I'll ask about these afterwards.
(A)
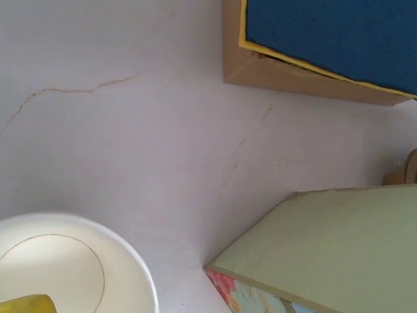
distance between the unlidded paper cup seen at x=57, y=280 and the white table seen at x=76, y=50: 0.160 m
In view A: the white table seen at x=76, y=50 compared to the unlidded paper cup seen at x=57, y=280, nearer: the unlidded paper cup
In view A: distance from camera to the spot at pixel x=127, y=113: 0.278 m
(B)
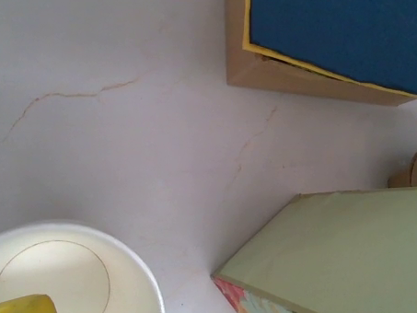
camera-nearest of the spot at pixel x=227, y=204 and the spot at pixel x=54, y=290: the spot at pixel x=54, y=290
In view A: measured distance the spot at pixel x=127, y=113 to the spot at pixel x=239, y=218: 0.123 m
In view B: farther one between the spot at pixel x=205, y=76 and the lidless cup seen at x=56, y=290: the spot at pixel x=205, y=76
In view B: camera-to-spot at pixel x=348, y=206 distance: 0.227 m
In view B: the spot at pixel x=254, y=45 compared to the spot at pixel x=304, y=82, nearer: the spot at pixel x=254, y=45
